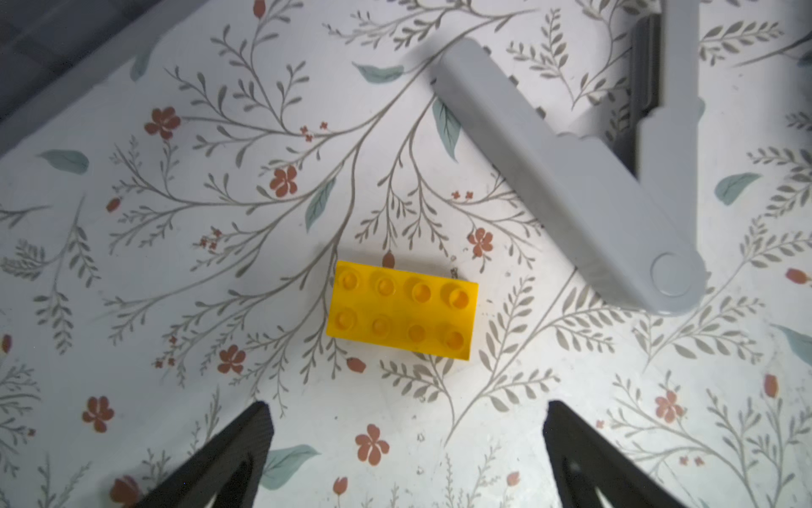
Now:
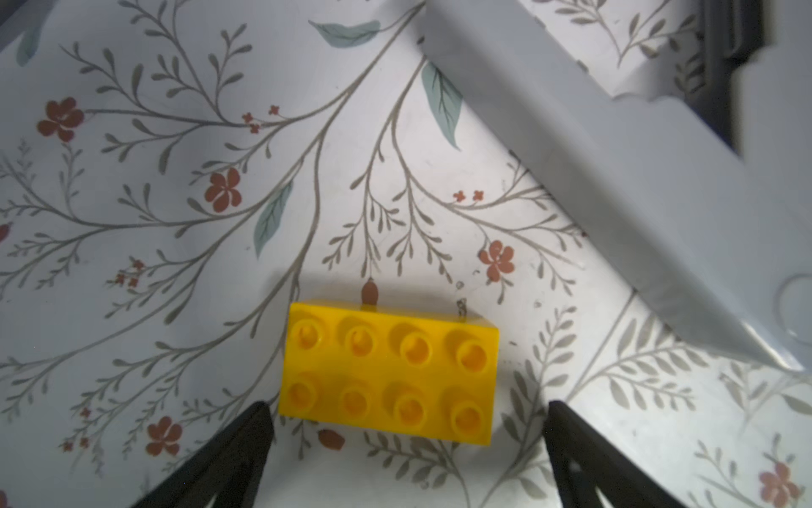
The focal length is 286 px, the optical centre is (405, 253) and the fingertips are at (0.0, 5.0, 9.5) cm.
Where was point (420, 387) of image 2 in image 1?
[424, 318]
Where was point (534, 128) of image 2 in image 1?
[507, 151]
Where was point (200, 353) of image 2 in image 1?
[261, 299]
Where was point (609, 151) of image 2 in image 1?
[553, 169]
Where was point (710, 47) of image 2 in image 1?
[634, 101]
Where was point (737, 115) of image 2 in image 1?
[638, 151]
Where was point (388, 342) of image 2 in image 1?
[404, 288]
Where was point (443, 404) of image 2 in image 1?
[439, 331]
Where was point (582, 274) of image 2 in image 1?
[540, 255]
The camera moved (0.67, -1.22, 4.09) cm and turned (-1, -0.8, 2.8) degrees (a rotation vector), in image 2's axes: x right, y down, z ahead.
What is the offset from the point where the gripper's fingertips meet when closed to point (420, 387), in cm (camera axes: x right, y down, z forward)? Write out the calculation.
Match in image 1: (424, 318)
Lens distortion: small
With the camera's turn undone = (424, 318) rotated by (1, 0.8, -2.8) degrees = (431, 312)
Disparity in y = 312 - 387 = -75 px
Pixels from centre = 312 - 253 = 59 px
Depth = (focal length * move down - pixels from centre * move ahead) / disparity = (286 * (-1.22) - 59 * 4.09) / (-75) = (-348.92 - 241.31) / (-75) = -590.23 / (-75) = 7.9 cm
Right of the camera: about 0.4 cm
Down from the camera: about 3.5 cm
Offset = (right, down, depth) - fingertips = (0.4, 3.5, 7.9) - (0.0, 5.0, 9.5) = (0.4, -1.5, -1.6) cm
Between the fingers? no
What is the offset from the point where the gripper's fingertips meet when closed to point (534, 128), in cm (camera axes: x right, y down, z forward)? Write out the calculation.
Match in image 1: (507, 151)
Lens distortion: small
With the camera's turn undone = (507, 151) rotated by (1, 0.8, -2.8) degrees = (507, 140)
Disparity in x = 507 - 534 = -27 px
Pixels from centre = 507 - 405 = 102 px
Depth = (focal length * move right - pixels from centre * move ahead) / disparity = (286 * 0.67 - 102 * 4.09) / (-27) = (191.62 - 417.18) / (-27) = -225.56 / (-27) = 8.4 cm
Right of the camera: about 3.8 cm
Down from the camera: about -3.4 cm
Offset = (right, down, depth) - fingertips = (3.8, -3.4, 8.4) - (0.0, 5.0, 9.5) = (3.8, -8.4, -1.1) cm
Between the fingers? no
